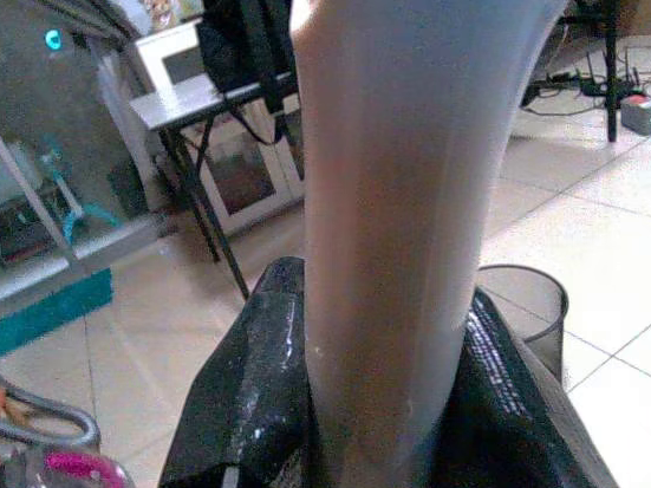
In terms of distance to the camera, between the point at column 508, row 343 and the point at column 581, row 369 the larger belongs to the point at column 581, row 369.
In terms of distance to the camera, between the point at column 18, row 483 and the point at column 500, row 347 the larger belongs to the point at column 18, row 483.
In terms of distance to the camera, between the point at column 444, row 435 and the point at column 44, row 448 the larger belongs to the point at column 44, row 448.
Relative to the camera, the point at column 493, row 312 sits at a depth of 70mm.
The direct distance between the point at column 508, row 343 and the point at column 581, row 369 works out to 1041mm.
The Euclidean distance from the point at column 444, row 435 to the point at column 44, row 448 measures 1077mm.
